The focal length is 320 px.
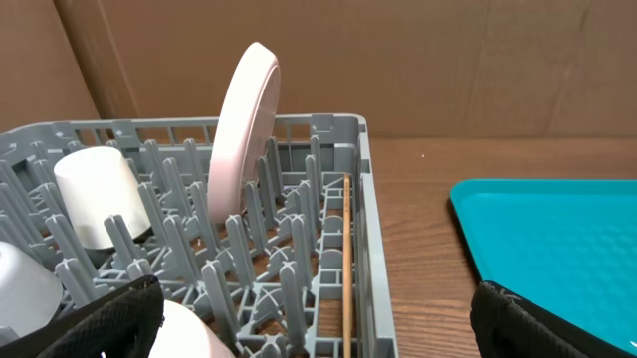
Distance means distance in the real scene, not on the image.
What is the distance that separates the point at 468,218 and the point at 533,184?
11.5cm

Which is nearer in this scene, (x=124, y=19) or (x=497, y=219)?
(x=497, y=219)

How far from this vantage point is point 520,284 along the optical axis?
30.0cm

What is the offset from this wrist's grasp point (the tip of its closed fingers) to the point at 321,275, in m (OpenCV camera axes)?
(0.003, 0.056, 0.208)

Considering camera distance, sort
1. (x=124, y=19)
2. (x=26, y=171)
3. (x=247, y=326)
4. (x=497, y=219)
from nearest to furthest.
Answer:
1. (x=247, y=326)
2. (x=497, y=219)
3. (x=26, y=171)
4. (x=124, y=19)

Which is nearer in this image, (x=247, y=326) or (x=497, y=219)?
(x=247, y=326)

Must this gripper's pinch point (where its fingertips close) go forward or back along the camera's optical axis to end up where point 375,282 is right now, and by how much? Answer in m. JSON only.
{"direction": "forward", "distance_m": 0.089}

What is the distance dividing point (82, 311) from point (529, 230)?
1.358 ft

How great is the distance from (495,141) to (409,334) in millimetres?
437

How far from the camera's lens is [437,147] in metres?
0.57

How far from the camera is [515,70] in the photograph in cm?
52.4

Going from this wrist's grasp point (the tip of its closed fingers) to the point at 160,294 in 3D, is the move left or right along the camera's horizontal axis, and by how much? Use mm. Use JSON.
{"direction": "left", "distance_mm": 46}

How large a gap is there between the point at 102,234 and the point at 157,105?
17.07 inches

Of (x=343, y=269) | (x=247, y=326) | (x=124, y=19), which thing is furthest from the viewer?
(x=124, y=19)

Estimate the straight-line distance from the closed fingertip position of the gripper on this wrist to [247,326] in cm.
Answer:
19.3

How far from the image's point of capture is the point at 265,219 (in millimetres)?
376

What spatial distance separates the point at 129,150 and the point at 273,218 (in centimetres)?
25.7

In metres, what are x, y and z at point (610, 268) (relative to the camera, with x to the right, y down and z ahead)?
(0.282, 0.085, 0.310)

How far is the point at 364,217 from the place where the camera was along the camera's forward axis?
246 mm

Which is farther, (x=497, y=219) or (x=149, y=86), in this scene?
(x=149, y=86)

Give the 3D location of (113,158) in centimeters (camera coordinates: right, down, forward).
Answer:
(-20.2, -2.1, 31.5)

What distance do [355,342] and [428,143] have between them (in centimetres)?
42.4

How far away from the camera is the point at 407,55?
0.53m

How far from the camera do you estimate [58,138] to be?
18.57 inches

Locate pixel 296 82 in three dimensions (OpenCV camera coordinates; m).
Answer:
(-0.042, -0.179, 0.589)

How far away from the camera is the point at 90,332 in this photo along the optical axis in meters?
0.07

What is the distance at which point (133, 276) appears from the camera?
218 millimetres
